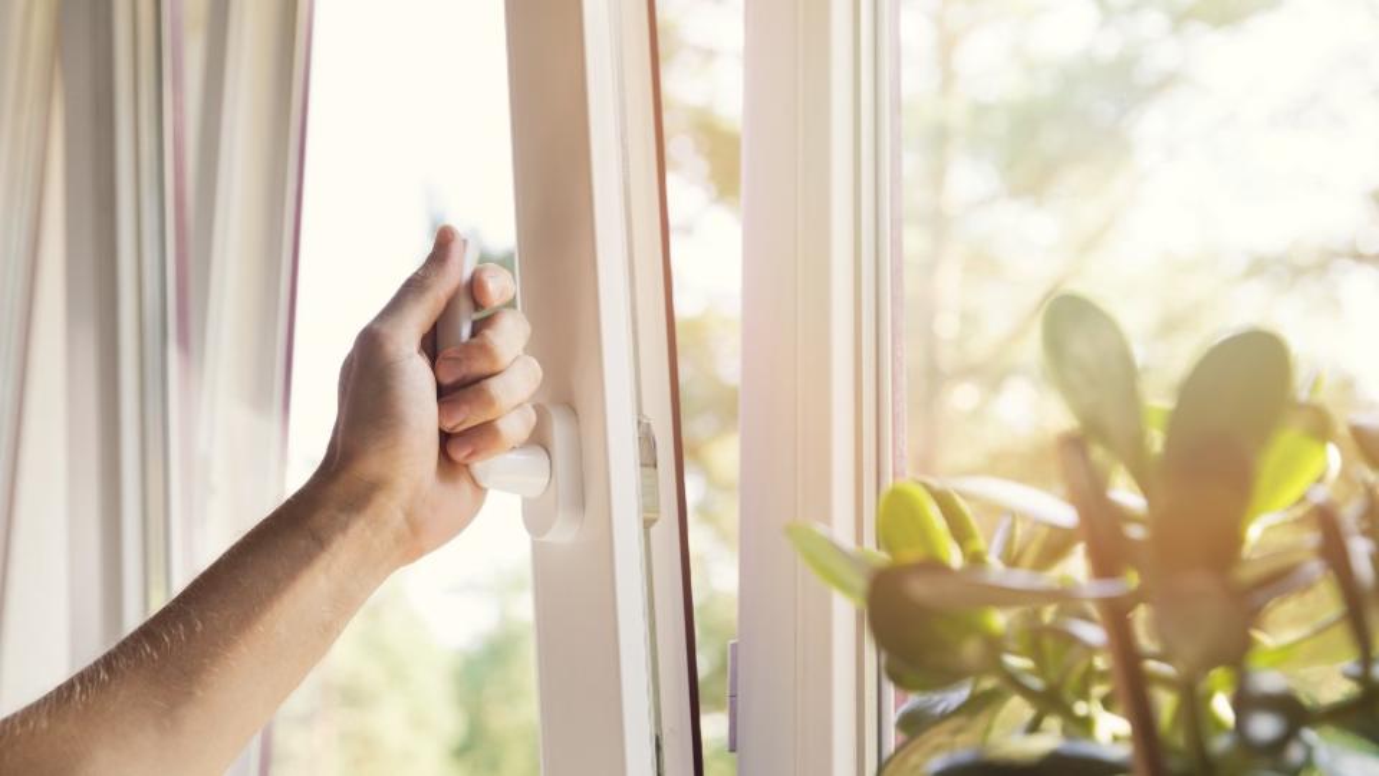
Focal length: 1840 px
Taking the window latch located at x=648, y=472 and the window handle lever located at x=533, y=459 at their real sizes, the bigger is the window handle lever.
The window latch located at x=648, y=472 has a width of 10 millimetres.
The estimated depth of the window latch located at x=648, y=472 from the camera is 820 millimetres.
